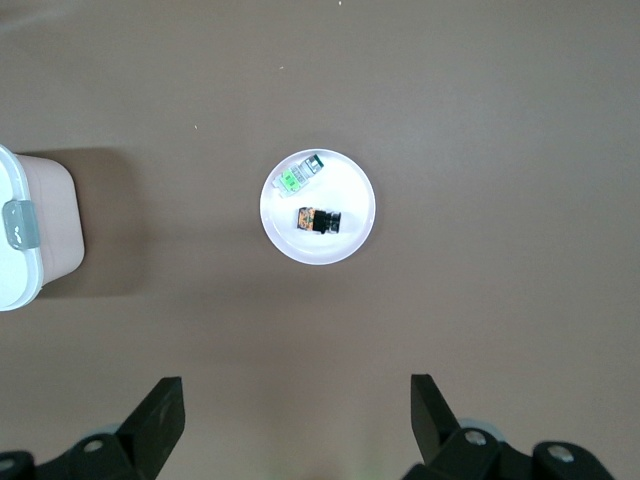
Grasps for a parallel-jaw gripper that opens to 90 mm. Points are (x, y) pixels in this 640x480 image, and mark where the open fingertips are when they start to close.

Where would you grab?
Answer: [[317, 238], [321, 203]]

